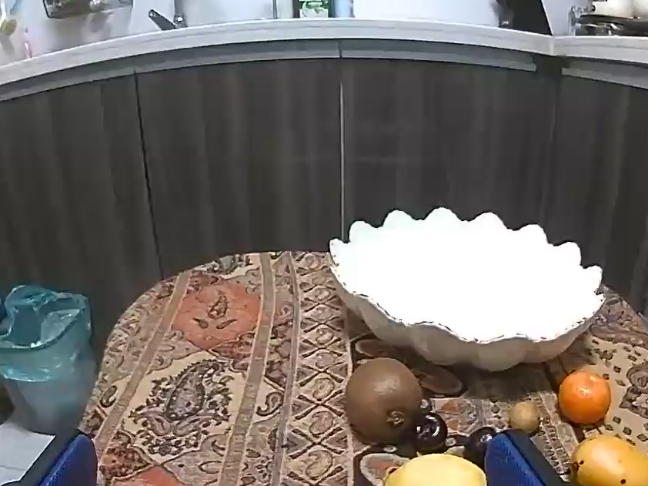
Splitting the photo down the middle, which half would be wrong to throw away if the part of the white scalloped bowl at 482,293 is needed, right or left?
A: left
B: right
B
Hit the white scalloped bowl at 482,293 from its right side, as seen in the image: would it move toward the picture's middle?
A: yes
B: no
A
